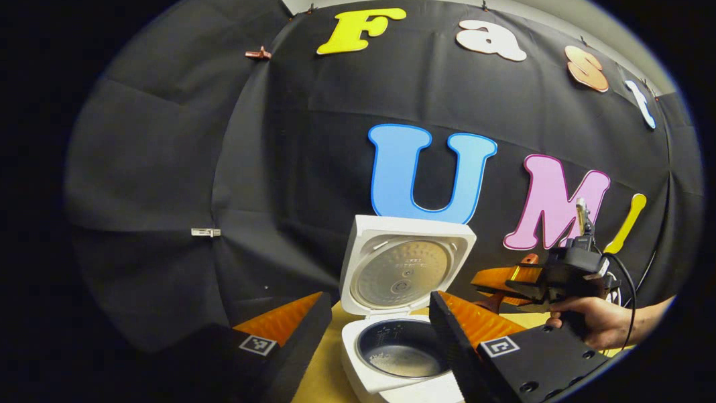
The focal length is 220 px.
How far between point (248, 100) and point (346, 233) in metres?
0.625

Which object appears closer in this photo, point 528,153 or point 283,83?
point 528,153

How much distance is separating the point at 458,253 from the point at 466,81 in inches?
20.17

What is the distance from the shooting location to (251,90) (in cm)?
60.7

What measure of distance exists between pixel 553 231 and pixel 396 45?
807 millimetres

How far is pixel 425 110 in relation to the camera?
49.8 cm

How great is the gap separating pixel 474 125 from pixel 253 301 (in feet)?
3.236

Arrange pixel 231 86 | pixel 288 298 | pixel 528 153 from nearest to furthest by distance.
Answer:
pixel 528 153 → pixel 231 86 → pixel 288 298

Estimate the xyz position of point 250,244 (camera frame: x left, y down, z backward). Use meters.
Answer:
(0.381, 0.169, -0.672)

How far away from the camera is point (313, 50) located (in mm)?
567

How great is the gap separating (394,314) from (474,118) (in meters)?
0.587

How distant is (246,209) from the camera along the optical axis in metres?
0.669

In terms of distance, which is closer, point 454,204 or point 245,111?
point 454,204

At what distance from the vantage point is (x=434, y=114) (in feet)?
1.613

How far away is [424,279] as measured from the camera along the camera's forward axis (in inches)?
15.56

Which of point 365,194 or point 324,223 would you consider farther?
point 324,223

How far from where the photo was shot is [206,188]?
0.564 metres

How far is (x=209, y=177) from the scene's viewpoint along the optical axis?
571mm

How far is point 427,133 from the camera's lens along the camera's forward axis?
1.654 feet

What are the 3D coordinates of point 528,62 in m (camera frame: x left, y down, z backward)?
(-0.512, -0.501, -0.361)

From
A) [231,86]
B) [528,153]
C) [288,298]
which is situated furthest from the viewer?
[288,298]

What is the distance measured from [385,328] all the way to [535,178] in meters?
0.572

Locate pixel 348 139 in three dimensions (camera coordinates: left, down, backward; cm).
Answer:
(3.0, -19.4, -57.4)
